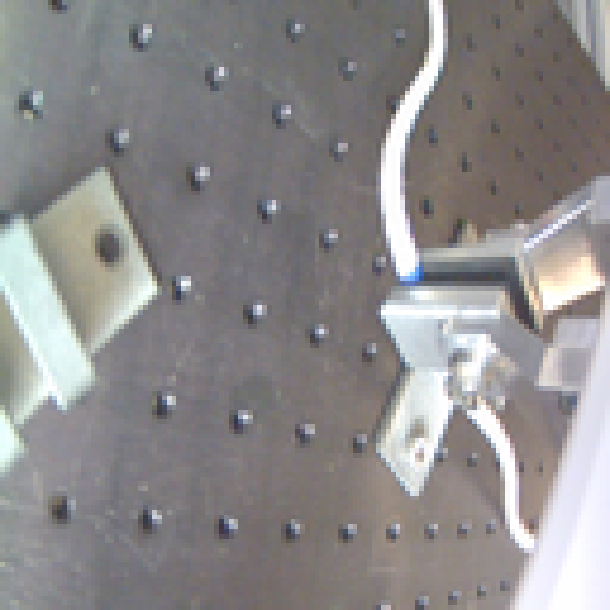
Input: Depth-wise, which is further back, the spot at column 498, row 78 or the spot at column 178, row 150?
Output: the spot at column 498, row 78
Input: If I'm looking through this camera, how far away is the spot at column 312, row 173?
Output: roughly 16 cm
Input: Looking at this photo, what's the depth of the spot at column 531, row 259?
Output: roughly 12 cm
